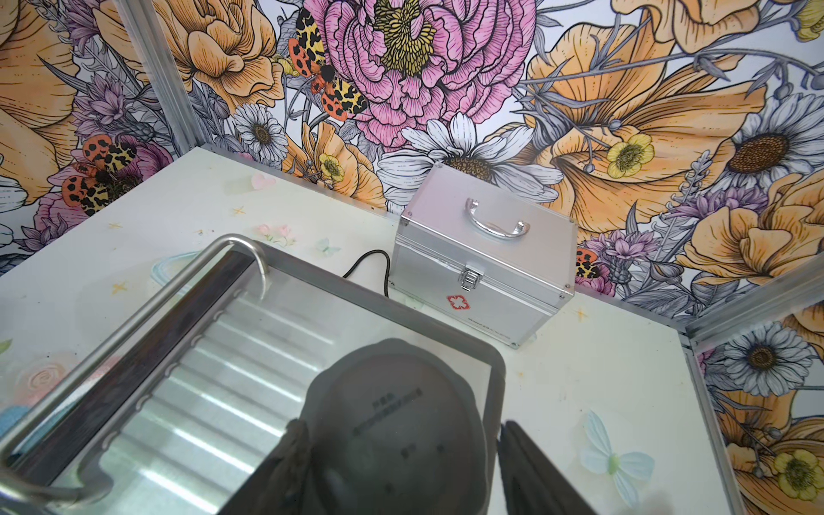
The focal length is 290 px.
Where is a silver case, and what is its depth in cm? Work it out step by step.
Position in the image: (525, 267)
Edges: (402, 214), (570, 297)
Span in the image = √((570 - 402)² + (297 - 214)²) = 187 px
Real span ≈ 25.4 cm
Depth = focal length · real span / span in the image = 290 · 25.4 / 187 = 39.4 cm
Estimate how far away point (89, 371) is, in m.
0.135
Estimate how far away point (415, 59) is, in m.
0.449
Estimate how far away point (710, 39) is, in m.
0.342
